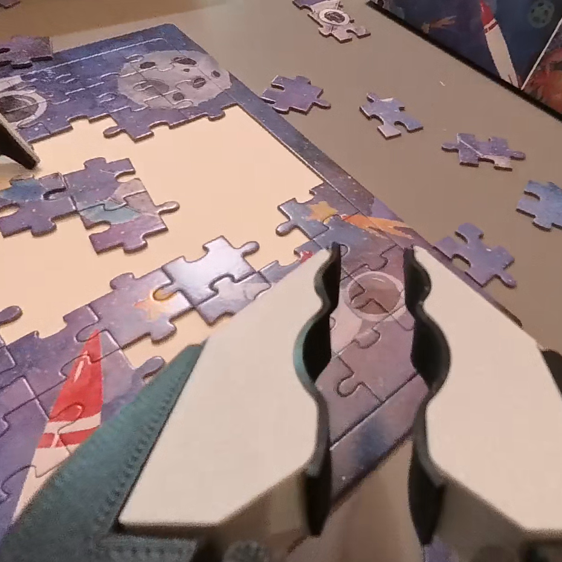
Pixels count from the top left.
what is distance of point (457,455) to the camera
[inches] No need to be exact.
3 in
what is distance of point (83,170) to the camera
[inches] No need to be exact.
10 in
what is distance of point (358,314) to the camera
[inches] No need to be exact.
8 in
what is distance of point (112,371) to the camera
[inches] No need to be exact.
8 in
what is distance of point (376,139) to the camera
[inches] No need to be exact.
11 in
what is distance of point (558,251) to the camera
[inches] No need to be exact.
9 in
